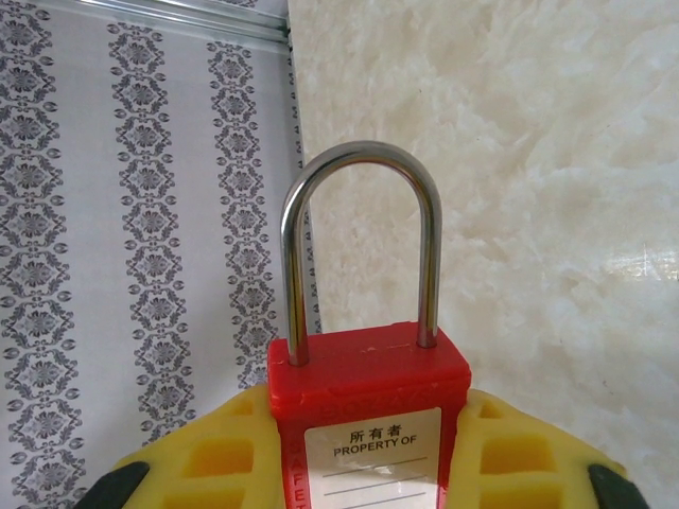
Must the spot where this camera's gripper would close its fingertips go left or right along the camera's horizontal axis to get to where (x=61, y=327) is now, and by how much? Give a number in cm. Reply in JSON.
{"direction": "left", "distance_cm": 34.1}

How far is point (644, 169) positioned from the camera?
238 mm

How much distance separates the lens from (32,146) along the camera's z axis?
507mm

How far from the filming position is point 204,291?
59.7cm

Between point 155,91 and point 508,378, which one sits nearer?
point 508,378

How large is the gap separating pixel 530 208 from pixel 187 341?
0.473 meters

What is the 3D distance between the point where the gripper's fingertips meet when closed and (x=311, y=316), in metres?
0.590

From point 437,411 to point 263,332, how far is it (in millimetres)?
581

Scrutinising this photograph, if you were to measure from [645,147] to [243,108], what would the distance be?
557 millimetres

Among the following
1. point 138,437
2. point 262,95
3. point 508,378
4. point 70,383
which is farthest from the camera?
point 262,95

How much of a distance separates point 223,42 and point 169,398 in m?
0.534

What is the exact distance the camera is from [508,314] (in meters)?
0.324

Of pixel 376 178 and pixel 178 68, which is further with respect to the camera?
pixel 178 68

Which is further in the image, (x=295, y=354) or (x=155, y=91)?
(x=155, y=91)

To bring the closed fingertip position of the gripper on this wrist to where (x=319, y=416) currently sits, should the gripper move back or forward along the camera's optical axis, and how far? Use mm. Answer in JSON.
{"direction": "back", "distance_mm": 19}

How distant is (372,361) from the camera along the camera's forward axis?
0.260 feet

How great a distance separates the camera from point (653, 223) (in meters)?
0.236

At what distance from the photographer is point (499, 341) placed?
13.14 inches

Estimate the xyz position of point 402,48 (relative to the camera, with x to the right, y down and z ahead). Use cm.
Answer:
(6.1, -20.6, 40.6)

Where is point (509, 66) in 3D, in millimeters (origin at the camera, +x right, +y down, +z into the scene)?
(126, -143, 307)

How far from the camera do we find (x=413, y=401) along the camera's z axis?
75mm

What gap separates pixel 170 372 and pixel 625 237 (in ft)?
1.762

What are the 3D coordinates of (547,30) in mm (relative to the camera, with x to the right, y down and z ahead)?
(141, -155, 280)

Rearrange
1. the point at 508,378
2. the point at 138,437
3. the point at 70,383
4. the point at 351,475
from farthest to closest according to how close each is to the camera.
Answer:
the point at 138,437 > the point at 70,383 > the point at 508,378 > the point at 351,475

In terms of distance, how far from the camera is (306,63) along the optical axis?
1.893 feet

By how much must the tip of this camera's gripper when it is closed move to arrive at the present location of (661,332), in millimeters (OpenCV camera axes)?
(184, 7, 143)

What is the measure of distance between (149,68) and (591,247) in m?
0.598
